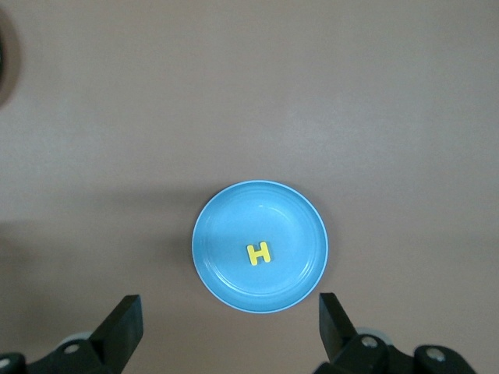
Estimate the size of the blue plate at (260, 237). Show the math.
True size ≈ 19.6 cm
Opposite edges: (192, 246), (327, 246)
Apparent size = 327 − 192 = 135 px
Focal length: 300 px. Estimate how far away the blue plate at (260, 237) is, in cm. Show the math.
Depth = focal length × true size ÷ apparent size = 300 × 19.6 ÷ 135 = 43.6 cm
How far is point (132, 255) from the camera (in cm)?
47.6
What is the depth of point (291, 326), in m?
0.47
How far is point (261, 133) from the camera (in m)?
0.45
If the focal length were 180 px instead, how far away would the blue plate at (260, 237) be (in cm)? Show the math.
Depth = focal length × true size ÷ apparent size = 180 × 19.6 ÷ 135 = 26.1 cm
